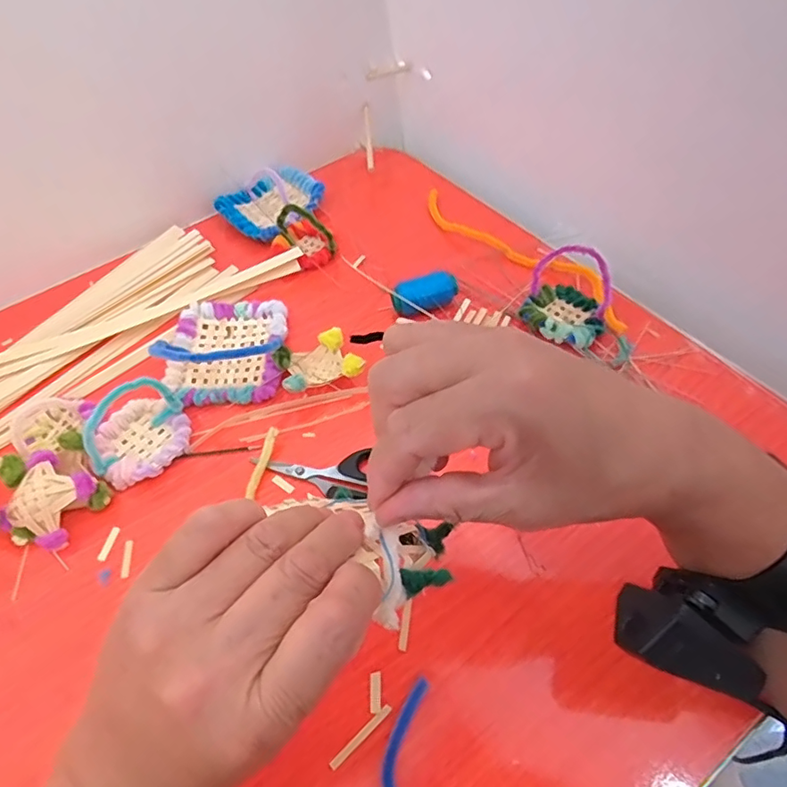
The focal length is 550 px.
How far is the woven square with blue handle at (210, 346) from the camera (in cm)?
42.8
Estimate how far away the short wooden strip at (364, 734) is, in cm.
29.1
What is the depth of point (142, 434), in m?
0.35
